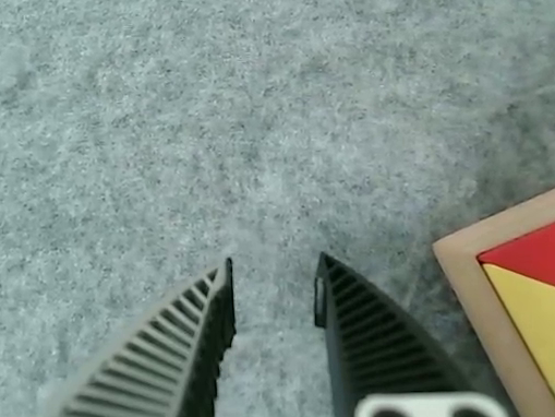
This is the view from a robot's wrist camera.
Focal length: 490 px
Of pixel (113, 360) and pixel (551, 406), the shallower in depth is pixel (113, 360).
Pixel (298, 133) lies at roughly 18.2 cm from the camera.
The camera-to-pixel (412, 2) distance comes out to 18.1 cm.
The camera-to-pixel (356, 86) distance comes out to 18.0 cm.
